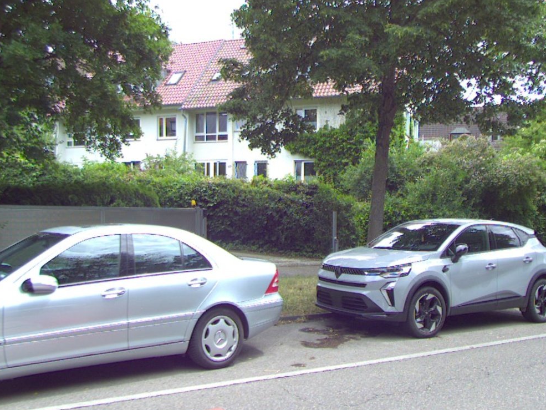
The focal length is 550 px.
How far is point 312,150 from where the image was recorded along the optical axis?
2934 centimetres

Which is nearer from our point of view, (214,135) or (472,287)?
(472,287)

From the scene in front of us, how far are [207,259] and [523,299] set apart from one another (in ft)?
18.5

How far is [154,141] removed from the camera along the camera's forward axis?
108 feet

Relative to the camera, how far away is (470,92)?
36.5 feet

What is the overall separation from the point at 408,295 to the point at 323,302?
1.16 m

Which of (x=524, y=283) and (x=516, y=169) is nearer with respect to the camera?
(x=524, y=283)

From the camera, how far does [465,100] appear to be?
11076 millimetres

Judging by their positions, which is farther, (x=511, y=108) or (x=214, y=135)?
(x=214, y=135)

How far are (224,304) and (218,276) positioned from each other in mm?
287

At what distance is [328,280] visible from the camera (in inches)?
302

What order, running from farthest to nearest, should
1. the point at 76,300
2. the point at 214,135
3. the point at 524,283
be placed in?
the point at 214,135 > the point at 524,283 > the point at 76,300

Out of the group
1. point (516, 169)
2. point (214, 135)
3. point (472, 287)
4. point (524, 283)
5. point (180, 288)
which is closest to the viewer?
point (180, 288)

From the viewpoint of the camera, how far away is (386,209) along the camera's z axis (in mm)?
18491

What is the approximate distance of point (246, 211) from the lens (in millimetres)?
16452

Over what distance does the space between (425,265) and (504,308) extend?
10.0 feet

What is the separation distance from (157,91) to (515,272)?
23.2ft

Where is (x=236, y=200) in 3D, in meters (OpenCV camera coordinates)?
(-1.11, -0.12, 16.57)

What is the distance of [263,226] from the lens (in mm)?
16658

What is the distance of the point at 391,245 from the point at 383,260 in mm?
602

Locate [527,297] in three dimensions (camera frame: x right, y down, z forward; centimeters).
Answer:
(399, 140, 874)

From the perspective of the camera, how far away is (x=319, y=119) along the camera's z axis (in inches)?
1161

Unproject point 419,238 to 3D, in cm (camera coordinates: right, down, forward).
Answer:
(249, 56, 945)
